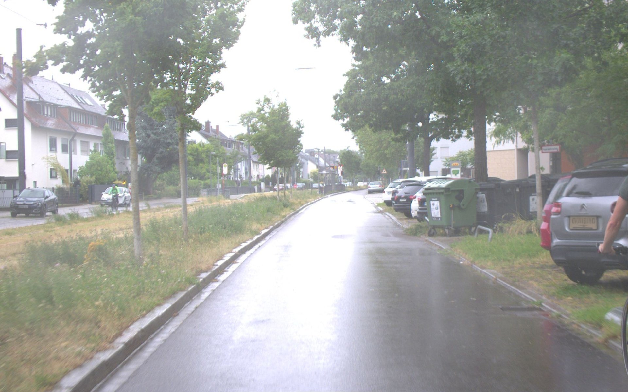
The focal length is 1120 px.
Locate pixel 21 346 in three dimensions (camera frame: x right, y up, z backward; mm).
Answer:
(-2381, -1258, -9181)

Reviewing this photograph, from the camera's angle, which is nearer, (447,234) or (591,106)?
(447,234)

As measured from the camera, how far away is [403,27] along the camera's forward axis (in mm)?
27825

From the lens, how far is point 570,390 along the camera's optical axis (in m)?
8.09

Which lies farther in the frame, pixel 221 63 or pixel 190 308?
pixel 221 63

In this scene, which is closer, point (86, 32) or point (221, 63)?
point (86, 32)

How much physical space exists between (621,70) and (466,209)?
10.3m

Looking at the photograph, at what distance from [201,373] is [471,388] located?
6.86 ft

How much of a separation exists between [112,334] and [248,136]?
47917 millimetres

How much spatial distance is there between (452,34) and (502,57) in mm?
4450

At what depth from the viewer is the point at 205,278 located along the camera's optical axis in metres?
15.3

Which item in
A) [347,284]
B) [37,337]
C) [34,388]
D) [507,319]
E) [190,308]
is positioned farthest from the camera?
[347,284]

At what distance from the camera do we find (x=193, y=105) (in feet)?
75.5

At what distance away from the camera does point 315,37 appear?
32.5m

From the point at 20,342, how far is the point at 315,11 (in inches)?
919

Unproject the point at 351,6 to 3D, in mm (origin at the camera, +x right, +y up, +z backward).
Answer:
(1031, 4787, -29026)

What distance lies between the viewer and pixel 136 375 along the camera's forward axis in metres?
8.74

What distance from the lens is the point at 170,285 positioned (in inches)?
533

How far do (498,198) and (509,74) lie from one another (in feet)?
22.1

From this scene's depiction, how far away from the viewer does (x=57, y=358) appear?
28.6 feet

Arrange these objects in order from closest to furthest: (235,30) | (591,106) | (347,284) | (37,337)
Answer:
(37,337), (347,284), (235,30), (591,106)

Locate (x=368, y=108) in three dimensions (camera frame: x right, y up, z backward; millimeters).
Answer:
(2823, 4144, -56243)

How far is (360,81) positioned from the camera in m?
58.5
